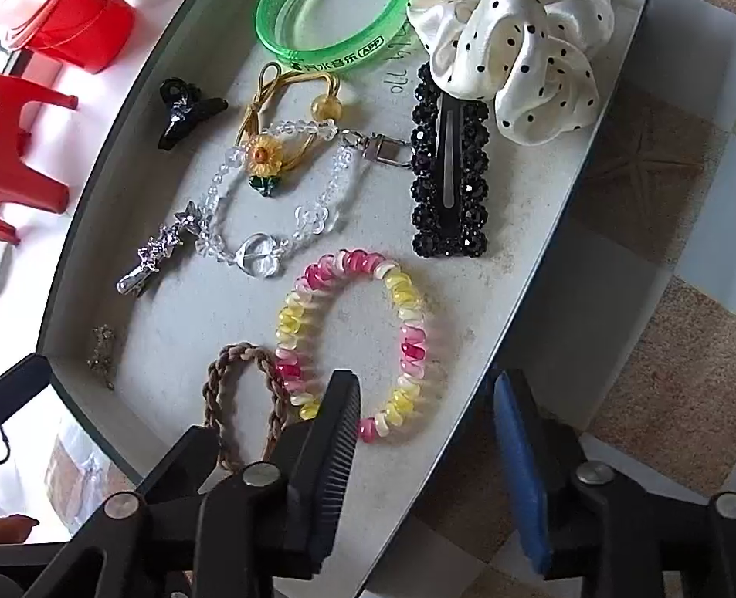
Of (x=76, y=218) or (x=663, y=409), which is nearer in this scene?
(x=663, y=409)

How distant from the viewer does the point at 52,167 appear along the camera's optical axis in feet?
3.988

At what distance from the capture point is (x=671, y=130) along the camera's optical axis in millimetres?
150

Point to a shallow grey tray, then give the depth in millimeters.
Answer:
[514, 228], 169 millimeters

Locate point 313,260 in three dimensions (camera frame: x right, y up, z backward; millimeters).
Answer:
(-23, 16, -195)

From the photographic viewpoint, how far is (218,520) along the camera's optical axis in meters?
0.071

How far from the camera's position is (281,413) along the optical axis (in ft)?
0.629

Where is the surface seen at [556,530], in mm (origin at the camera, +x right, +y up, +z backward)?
(30, -39, -68)

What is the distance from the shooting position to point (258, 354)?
0.195 m

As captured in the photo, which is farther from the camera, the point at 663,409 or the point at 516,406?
the point at 663,409

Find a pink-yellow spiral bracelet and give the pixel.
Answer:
[353,342]

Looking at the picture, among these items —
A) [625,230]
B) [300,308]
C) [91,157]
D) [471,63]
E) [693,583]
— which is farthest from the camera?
[91,157]

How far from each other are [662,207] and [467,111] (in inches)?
3.28

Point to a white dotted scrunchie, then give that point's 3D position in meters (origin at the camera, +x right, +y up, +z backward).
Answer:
(515, 41), at (0.041, 0.074, -0.117)

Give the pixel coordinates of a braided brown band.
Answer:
(241, 403)

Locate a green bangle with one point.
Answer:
[334, 6]

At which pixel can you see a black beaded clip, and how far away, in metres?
(449,172), 0.172 metres

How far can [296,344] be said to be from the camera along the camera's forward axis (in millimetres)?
193

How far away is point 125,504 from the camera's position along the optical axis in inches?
2.96

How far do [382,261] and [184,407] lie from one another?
123 mm

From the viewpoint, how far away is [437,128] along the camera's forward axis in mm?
172

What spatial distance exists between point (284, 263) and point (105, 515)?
5.49 inches

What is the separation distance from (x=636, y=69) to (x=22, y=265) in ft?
5.335
